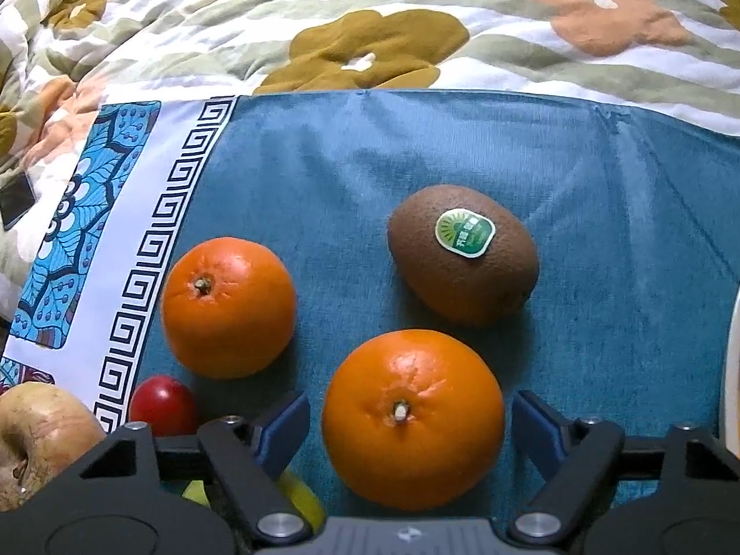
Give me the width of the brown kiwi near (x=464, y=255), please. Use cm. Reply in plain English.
roughly 6.1 centimeters

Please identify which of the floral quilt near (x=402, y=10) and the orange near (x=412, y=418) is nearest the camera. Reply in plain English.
The orange is closer.

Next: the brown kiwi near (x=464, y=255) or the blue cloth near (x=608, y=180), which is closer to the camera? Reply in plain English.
The brown kiwi is closer.

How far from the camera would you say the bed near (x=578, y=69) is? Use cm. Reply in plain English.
The camera is 50.4 centimeters from the bed near (x=578, y=69).

